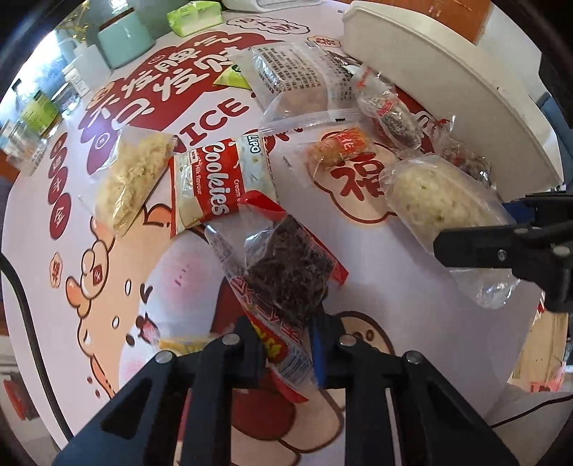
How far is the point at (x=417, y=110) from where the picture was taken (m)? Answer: 0.182 metres.
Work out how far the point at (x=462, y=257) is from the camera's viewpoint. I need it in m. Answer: 0.078 metres.
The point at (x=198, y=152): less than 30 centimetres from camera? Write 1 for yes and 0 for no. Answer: 1
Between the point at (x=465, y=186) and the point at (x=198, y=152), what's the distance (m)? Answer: 0.174 metres.
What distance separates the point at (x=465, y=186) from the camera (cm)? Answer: 8.6 centimetres.
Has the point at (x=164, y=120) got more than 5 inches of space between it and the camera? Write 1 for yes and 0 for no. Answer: 1
